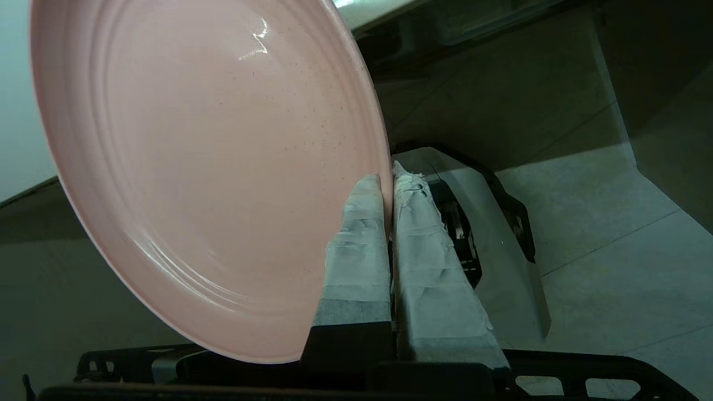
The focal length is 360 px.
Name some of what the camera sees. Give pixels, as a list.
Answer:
- dish [205,167]

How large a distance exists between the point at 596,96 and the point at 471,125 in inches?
13.14

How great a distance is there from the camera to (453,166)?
3.035ft

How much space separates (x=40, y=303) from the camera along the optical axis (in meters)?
0.872

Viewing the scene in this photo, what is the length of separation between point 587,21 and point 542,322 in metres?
0.813

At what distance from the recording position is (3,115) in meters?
0.374

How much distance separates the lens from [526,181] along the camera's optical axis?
43.61 inches

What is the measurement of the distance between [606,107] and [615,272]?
0.514 meters

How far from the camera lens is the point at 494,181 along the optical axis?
3.170ft

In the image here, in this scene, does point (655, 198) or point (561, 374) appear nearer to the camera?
point (561, 374)

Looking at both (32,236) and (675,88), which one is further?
(32,236)

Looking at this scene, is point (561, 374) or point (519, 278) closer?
point (561, 374)

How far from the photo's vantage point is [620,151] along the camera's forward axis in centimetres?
97.9

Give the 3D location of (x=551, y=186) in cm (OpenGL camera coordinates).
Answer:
(58.9, 5.4, -108.5)

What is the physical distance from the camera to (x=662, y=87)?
56.8cm

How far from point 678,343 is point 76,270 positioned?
1790mm

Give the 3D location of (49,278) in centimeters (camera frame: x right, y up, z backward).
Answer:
(-77.7, -18.6, -89.1)

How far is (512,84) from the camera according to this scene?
102.2 cm
